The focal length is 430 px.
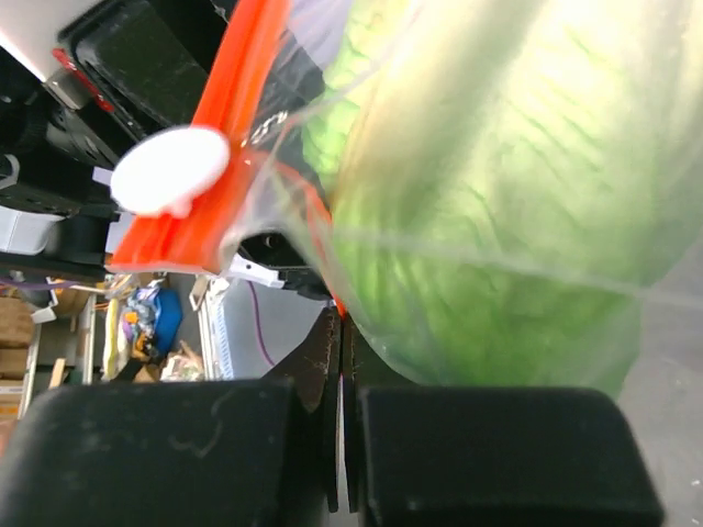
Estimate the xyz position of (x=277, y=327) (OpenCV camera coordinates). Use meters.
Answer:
(-0.136, 0.116, 0.773)

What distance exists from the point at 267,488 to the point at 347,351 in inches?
2.52

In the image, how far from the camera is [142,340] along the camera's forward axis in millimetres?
2839

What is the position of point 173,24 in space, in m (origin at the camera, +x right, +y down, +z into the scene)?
(-0.053, -0.070, 0.125)

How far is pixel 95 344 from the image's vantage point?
3.225m

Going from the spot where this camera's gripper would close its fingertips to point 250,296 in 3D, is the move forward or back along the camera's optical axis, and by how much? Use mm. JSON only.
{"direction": "forward", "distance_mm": 710}

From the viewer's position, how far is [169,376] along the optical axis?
2.343 meters

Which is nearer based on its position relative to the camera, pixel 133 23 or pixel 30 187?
pixel 133 23

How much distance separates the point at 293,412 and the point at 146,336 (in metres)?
3.151

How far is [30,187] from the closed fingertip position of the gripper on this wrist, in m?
0.185

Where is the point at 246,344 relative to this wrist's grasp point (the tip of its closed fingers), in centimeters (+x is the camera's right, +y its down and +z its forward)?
(-20.4, 14.0, 68.6)

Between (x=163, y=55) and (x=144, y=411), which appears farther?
(x=163, y=55)

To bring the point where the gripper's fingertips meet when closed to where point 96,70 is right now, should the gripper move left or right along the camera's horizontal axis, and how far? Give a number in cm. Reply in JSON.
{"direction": "left", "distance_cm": 6.6}

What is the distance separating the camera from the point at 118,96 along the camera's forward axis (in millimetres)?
120

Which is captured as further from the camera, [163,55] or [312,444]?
[163,55]

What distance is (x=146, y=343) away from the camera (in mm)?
2830

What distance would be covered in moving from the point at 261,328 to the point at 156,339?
7.887 ft

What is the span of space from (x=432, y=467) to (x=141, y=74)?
0.417 ft

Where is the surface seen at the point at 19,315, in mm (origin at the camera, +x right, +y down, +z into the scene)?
(-2469, 389, 3145)

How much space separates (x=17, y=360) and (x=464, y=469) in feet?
13.118

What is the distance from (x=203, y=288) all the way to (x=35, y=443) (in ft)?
3.508

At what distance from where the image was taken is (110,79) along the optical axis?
0.371 feet

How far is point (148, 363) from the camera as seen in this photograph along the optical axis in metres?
2.805

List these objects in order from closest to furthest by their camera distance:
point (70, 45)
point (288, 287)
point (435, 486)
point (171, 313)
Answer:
point (435, 486), point (70, 45), point (288, 287), point (171, 313)

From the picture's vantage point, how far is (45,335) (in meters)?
3.257

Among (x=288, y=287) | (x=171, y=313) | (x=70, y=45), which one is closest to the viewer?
(x=70, y=45)

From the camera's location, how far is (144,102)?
0.394ft
